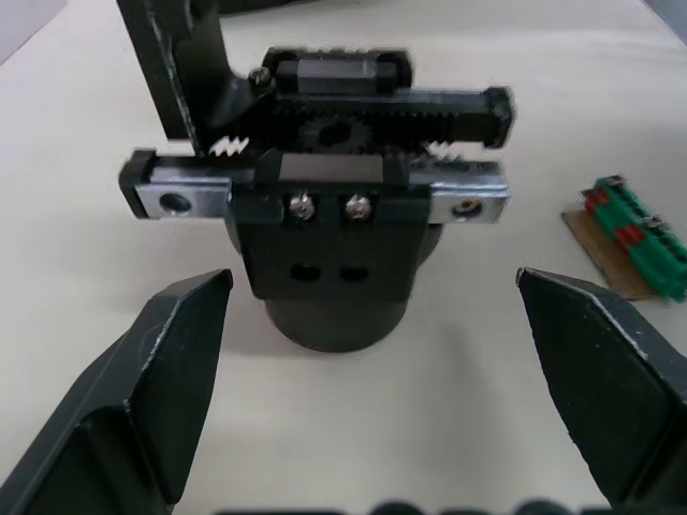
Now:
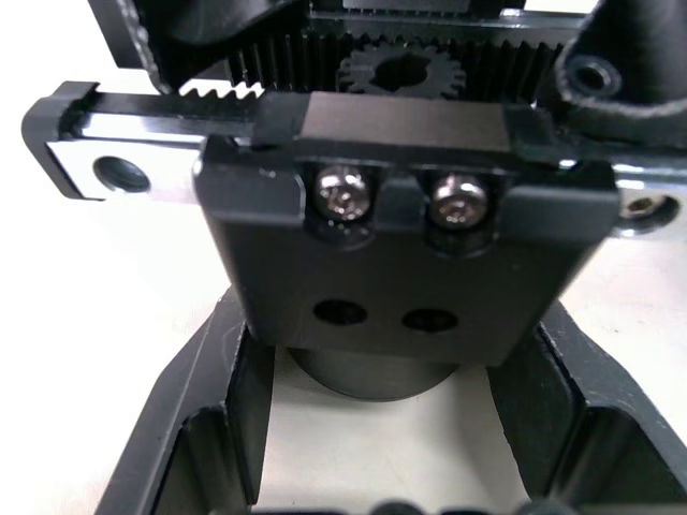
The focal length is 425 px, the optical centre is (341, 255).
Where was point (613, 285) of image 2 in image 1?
hidden
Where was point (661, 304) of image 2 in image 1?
hidden
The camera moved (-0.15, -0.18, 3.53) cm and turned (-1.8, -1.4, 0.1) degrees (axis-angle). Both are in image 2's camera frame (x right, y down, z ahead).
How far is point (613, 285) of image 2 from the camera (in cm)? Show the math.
Match in image 1: hidden, so can't triangulate
Estimated depth ≈ 10.5 cm
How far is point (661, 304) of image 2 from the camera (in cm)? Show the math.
Match in image 1: hidden, so can't triangulate
Estimated depth ≈ 10.2 cm
